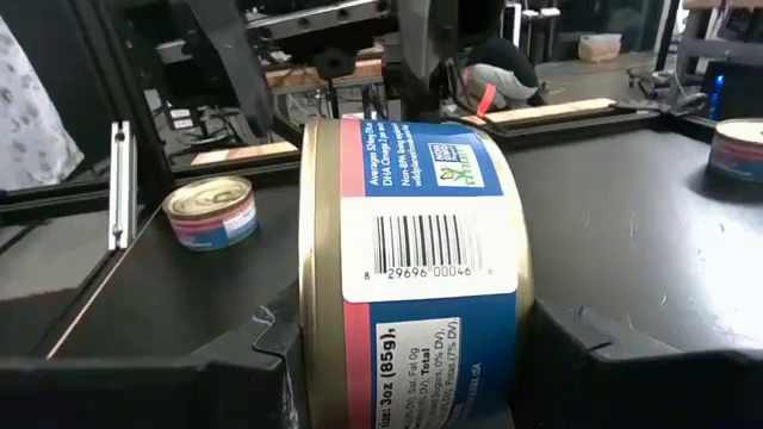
[request] Measured side to side, is the barcode larger than 2.2 cm?
[reply] nope
[request] Which of the barcode or the tin at (737, 138) is the shorter distance from the camera?
[reply] That would be the barcode.
[request] From end to end, how long is the barcode? (Unit: centimeters)
[reply] My estimate is 2.1 cm.
[request] The can at (417, 278) — depth? (Unit: centimeters)
[reply] Around 7.3 cm.
